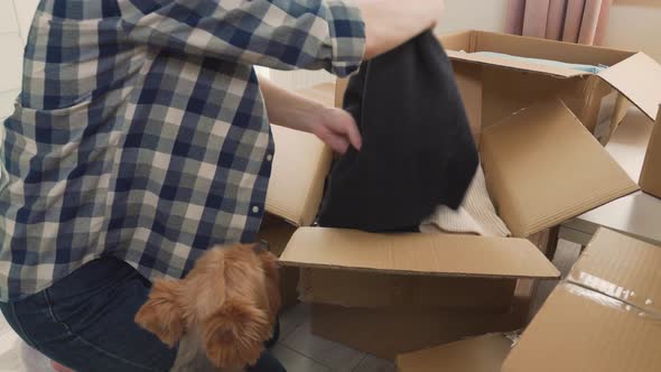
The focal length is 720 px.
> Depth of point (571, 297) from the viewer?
106.9 cm
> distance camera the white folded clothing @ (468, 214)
143.2 cm
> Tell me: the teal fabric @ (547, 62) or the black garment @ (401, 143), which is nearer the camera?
The black garment
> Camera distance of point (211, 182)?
119.9 cm
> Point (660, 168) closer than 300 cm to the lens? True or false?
True
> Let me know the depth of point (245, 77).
117.6 cm
